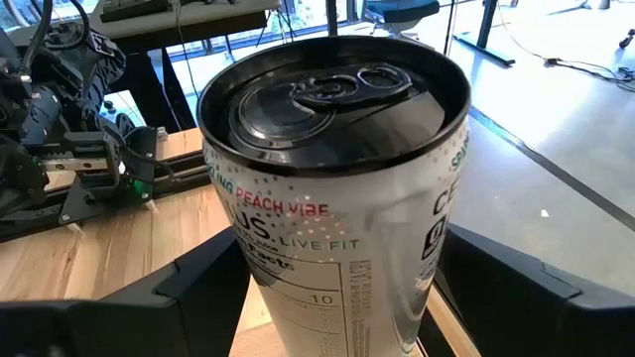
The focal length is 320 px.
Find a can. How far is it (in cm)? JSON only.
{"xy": [337, 188], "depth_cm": 5.6}
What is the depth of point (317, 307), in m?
0.08
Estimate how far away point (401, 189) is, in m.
0.06
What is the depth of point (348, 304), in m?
0.08
